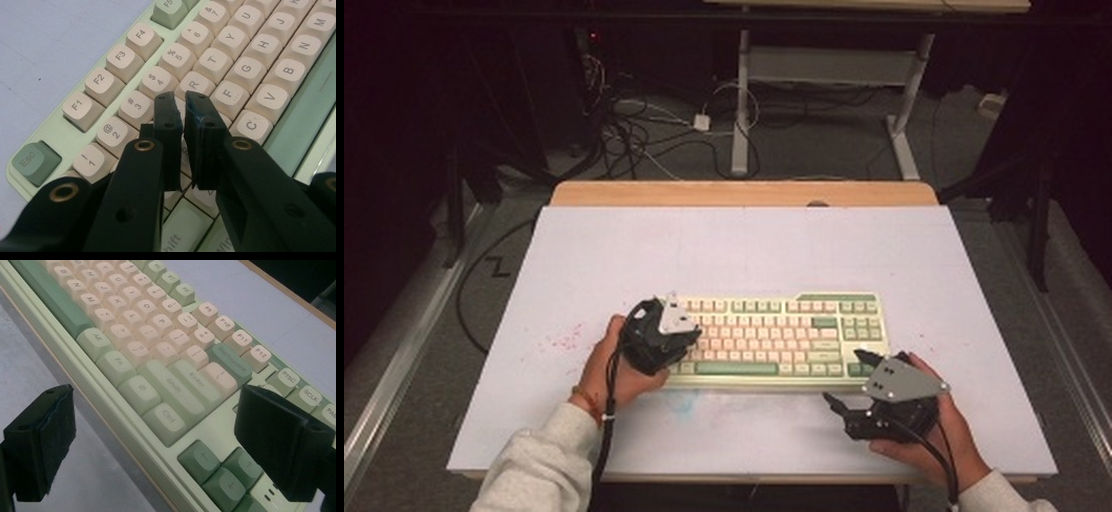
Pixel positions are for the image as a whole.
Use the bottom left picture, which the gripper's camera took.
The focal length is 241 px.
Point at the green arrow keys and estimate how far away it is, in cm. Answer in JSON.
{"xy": [220, 472], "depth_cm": 12.8}
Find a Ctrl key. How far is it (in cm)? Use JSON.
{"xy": [168, 420], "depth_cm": 13.7}
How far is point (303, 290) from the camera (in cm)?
137.7
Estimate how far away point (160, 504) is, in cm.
13.7
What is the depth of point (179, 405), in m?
0.14
